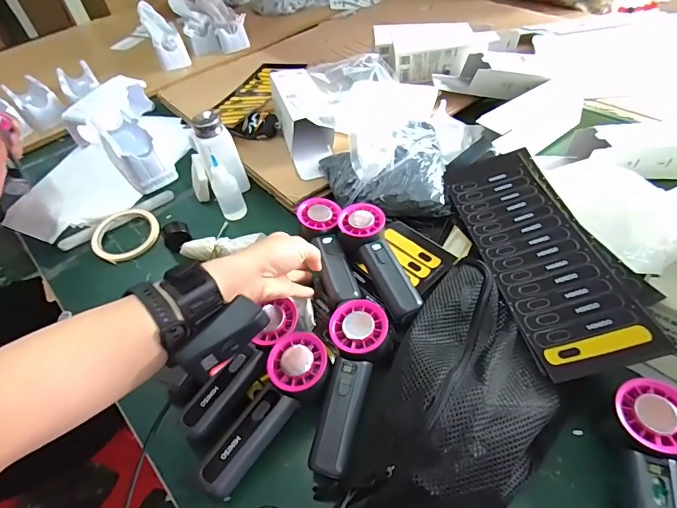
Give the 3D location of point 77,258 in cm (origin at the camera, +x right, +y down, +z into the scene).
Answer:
(-37.7, 0.7, 59.2)

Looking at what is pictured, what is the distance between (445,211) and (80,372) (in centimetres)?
43.3

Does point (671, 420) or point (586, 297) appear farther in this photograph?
point (586, 297)

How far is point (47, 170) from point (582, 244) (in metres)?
0.872

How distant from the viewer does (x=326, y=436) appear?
1.172ft

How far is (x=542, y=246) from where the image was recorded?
17.77 inches

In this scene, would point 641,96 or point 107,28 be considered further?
point 107,28

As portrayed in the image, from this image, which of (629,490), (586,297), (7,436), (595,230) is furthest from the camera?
(595,230)

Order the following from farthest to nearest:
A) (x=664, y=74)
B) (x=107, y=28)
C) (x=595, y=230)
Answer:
(x=107, y=28) > (x=664, y=74) > (x=595, y=230)

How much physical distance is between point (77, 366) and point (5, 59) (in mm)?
1350

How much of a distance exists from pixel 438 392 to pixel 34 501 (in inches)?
44.83

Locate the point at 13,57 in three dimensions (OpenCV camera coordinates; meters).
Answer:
(-0.932, -0.564, 1.180)

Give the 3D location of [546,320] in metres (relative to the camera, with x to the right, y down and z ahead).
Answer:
(0.205, 0.065, 0.394)

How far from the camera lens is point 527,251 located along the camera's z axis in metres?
0.454

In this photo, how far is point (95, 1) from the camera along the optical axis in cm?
128.4

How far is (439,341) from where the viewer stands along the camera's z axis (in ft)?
1.304

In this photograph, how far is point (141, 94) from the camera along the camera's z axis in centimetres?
84.5

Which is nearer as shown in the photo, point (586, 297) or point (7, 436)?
point (7, 436)

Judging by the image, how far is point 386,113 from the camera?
0.673 m

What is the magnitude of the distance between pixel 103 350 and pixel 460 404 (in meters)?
0.274

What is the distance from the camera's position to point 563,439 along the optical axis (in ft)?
1.203

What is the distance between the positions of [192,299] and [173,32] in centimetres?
92.5

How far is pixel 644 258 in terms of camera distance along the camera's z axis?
1.311 ft
